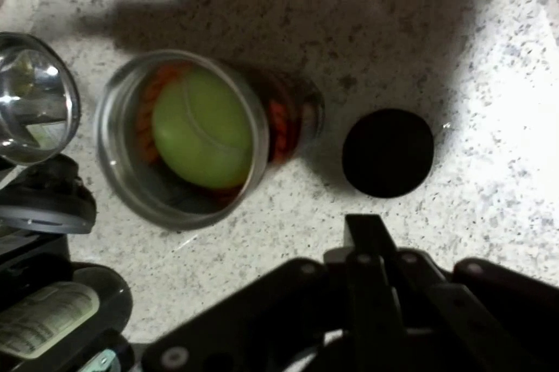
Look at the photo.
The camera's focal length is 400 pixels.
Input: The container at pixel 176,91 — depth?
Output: approx. 18.4 centimetres
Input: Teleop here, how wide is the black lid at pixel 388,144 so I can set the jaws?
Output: approx. 7.7 centimetres
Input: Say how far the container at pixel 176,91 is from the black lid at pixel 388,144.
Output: approx. 21.5 centimetres
